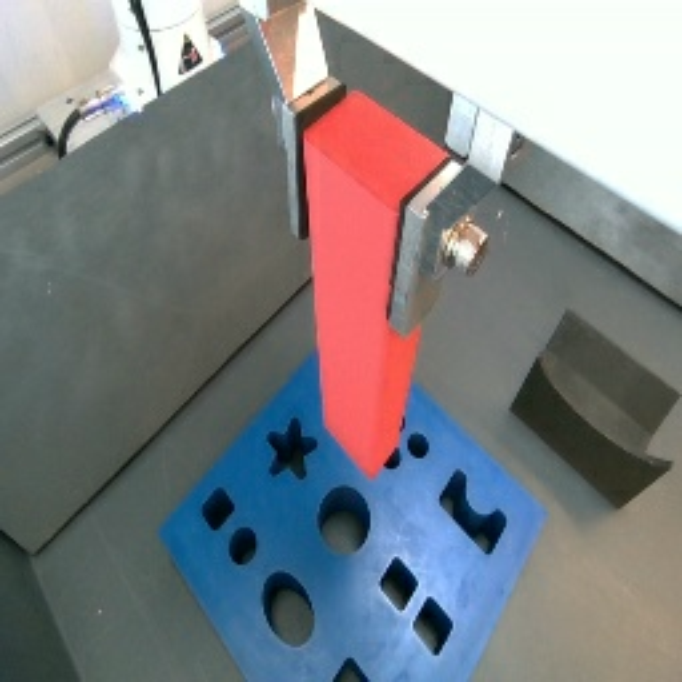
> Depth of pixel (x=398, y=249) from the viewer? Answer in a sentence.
The camera is separated from pixel (x=398, y=249) by 0.121 metres.
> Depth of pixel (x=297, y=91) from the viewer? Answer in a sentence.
The camera is separated from pixel (x=297, y=91) by 0.129 metres.
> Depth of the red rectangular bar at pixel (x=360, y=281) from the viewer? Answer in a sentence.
The camera is separated from the red rectangular bar at pixel (x=360, y=281) by 0.140 metres.
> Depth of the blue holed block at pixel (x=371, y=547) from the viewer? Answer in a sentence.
The camera is separated from the blue holed block at pixel (x=371, y=547) by 0.328 metres.
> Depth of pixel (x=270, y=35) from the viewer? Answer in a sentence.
The camera is separated from pixel (x=270, y=35) by 0.119 metres.
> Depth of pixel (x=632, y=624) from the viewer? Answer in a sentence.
The camera is separated from pixel (x=632, y=624) by 0.347 metres.
